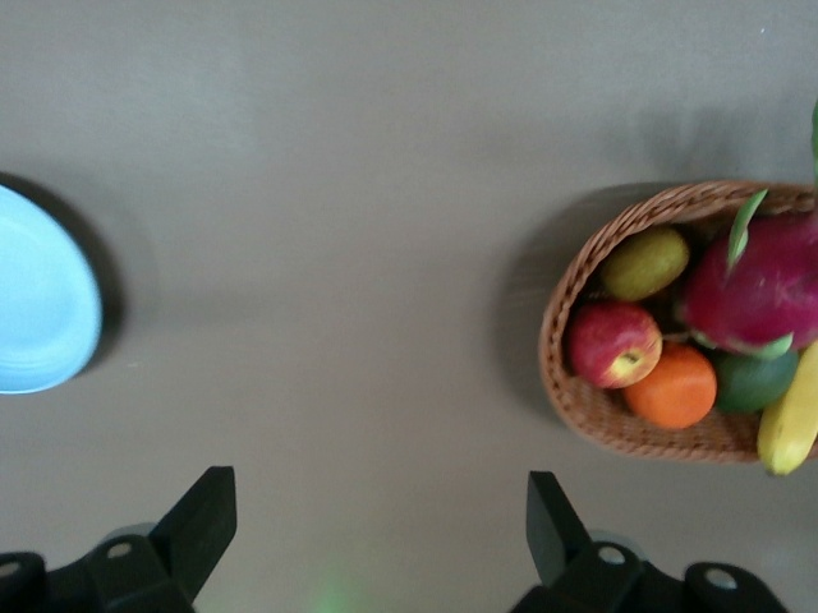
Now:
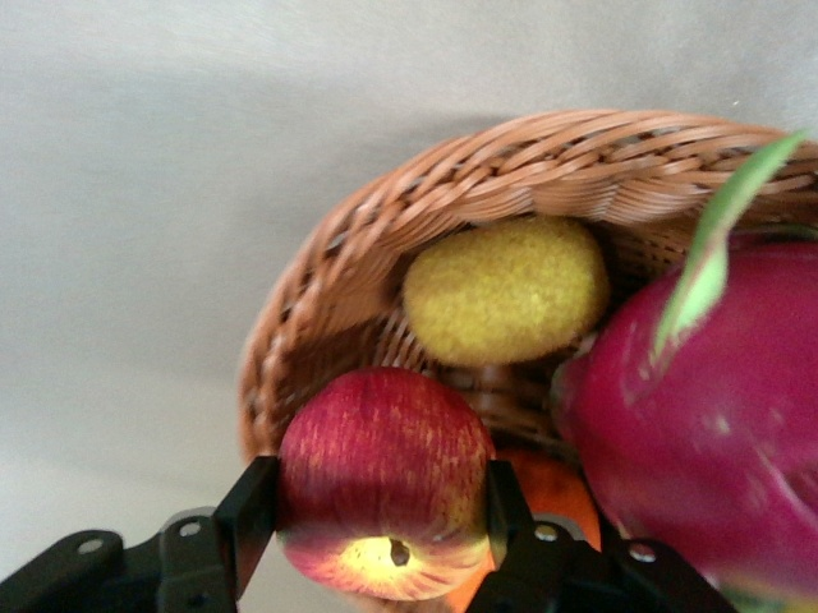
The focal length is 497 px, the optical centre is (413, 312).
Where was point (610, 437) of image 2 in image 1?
[717, 304]
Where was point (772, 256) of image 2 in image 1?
[759, 224]
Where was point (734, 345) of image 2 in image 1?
[757, 256]
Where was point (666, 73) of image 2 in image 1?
[688, 155]
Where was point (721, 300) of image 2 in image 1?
[748, 243]
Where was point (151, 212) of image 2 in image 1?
[443, 267]
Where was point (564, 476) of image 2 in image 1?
[682, 345]
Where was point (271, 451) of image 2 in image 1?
[558, 360]
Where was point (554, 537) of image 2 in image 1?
on the gripper
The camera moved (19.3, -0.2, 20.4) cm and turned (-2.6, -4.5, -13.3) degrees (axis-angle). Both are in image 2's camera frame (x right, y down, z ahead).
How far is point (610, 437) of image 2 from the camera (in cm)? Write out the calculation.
Same point in image 1: (717, 304)
Lens distortion: small
With the camera's turn undone = (717, 304) rotated by (2.6, 4.5, 13.3) degrees = (769, 359)
Parallax in x = 769 - 610 = 159 px
Pixels from centre = 769 - 413 = 356 px
Depth = (focal length * move right - pixels from centre * move ahead) / parallax = (497 * 19.3 - 356 * 20.4) / 159 = (9592.1 - 7262.4) / 159 = 2329.7 / 159 = 14.7 cm
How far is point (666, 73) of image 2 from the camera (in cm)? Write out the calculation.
Same point in image 1: (688, 155)
Lens distortion: small
With the camera's turn undone = (688, 155) rotated by (2.6, 4.5, 13.3) degrees = (779, 198)
Parallax in y = 198 - 73 = 125 px
Pixels from centre = 198 - 312 = -114 px
Depth = (focal length * move down - pixels from centre * move ahead) / parallax = (497 * (-0.2) - (-114) * 20.4) / 125 = (-99.4 - (-2325.6)) / 125 = 2226.2 / 125 = 17.8 cm
